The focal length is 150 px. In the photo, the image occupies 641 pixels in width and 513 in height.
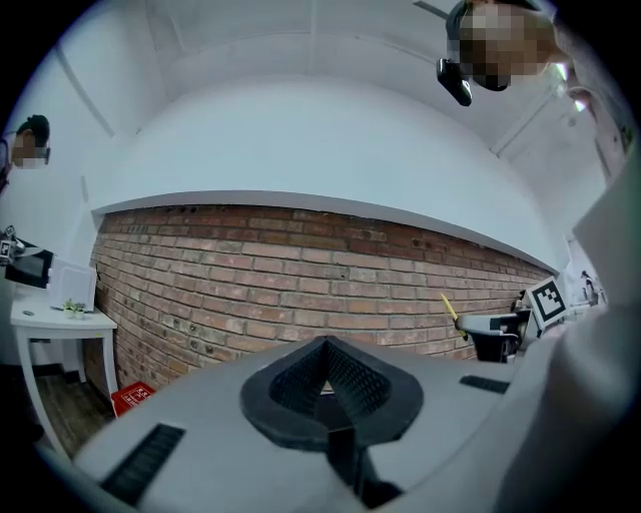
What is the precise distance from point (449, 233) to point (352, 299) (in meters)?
0.583

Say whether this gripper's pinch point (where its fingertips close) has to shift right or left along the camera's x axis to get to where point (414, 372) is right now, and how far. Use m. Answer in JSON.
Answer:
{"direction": "right", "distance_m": 0.036}

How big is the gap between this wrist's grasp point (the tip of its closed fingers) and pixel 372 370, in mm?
50

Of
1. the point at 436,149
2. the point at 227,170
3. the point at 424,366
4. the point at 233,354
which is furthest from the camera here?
the point at 436,149

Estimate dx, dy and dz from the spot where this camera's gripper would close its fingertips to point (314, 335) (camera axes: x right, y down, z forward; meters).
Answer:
(-0.035, 0.219, 0.388)

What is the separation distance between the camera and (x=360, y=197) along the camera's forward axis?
1.656 feet

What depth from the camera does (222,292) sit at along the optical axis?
0.510 meters

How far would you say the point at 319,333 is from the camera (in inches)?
19.71

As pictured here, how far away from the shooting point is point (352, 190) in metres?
0.510

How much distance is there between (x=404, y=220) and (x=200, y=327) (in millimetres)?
924

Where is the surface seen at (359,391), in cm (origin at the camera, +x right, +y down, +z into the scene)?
(2.1, 7.6, 6.8)

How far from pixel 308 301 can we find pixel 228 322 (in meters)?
0.312

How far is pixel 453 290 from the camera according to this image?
0.587 metres

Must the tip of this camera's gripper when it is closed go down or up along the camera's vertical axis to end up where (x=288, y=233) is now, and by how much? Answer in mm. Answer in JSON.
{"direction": "up", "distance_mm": 150}

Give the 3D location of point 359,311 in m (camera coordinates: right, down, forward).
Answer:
(0.135, 0.197, 0.533)

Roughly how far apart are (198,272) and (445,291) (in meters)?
1.087

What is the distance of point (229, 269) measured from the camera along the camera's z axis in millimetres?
538

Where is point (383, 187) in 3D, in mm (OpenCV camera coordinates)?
(233, -270, 529)

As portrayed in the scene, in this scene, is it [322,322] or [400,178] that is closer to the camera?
[322,322]

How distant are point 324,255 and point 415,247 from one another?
1.386 feet

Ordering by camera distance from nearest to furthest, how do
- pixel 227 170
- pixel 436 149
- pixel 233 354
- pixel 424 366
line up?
pixel 424 366 → pixel 233 354 → pixel 227 170 → pixel 436 149

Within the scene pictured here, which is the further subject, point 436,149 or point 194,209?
point 436,149

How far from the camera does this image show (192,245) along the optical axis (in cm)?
54.9

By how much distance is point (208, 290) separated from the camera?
0.507 meters

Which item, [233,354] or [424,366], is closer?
[424,366]

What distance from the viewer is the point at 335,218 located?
2.074 ft

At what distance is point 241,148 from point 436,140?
1.167 metres
